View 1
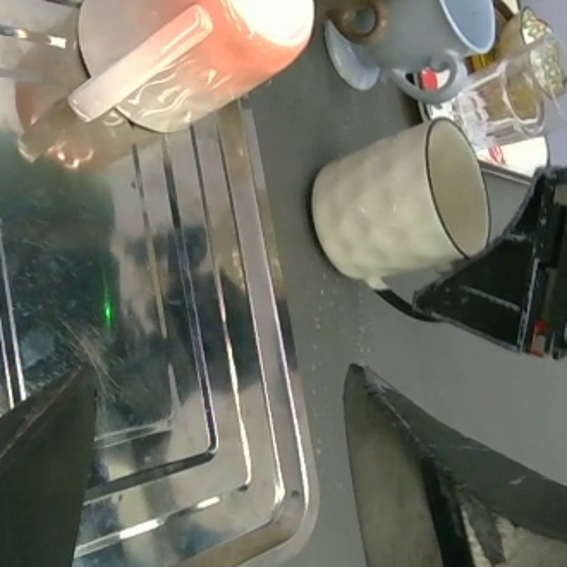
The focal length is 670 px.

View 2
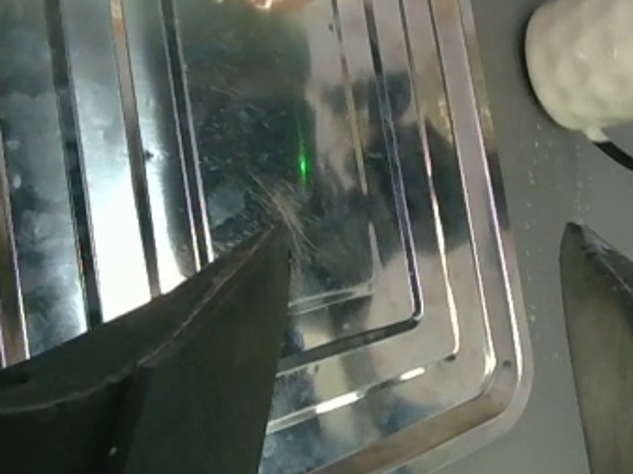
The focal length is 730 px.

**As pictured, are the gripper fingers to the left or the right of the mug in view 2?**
Left.

